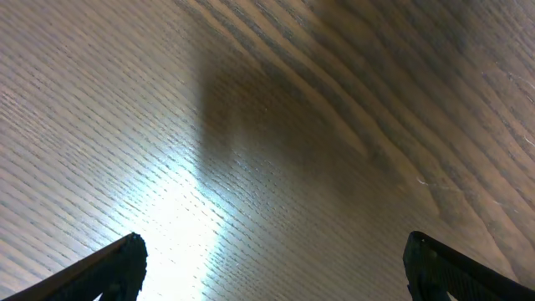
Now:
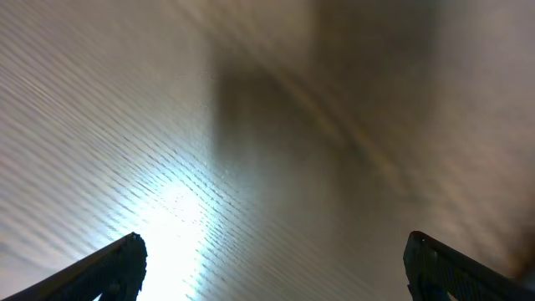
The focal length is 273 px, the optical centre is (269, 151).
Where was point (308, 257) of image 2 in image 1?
[319, 283]
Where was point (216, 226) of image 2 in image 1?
[214, 248]
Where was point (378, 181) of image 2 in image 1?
[401, 196]
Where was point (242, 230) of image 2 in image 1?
[243, 253]
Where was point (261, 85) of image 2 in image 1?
[263, 88]
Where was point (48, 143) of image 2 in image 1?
[21, 158]
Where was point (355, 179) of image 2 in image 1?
[374, 195]
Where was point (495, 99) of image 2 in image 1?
out of view
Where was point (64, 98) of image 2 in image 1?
[38, 106]
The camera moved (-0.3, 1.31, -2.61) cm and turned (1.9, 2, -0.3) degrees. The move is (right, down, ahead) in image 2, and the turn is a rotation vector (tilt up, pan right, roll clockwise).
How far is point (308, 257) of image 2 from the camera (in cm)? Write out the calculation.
In image 1: (319, 283)
Lens distortion: small
Without the rotation = (319, 283) rotated by (-1.9, -2, 0.3) degrees = (309, 294)
Shift in y = 294 - 257 = 37 px
Pixels from centre = 294 - 151 = 143 px
Depth = (focal length * move down - pixels from centre * move ahead) / shift = (273 * 1.31 - 143 * (-2.61)) / 37 = (357.63 - (-373.23)) / 37 = 730.86 / 37 = 19.8 cm
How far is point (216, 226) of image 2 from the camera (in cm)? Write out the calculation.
In image 1: (214, 248)
Lens distortion: small
Without the rotation = (214, 248) rotated by (-1.9, -2, 0.3) degrees = (203, 259)
Shift in y = 259 - 226 = 33 px
Pixels from centre = 259 - 151 = 108 px
Depth = (focal length * move down - pixels from centre * move ahead) / shift = (273 * 1.31 - 108 * (-2.61)) / 33 = (357.63 - (-281.88)) / 33 = 639.51 / 33 = 19.4 cm
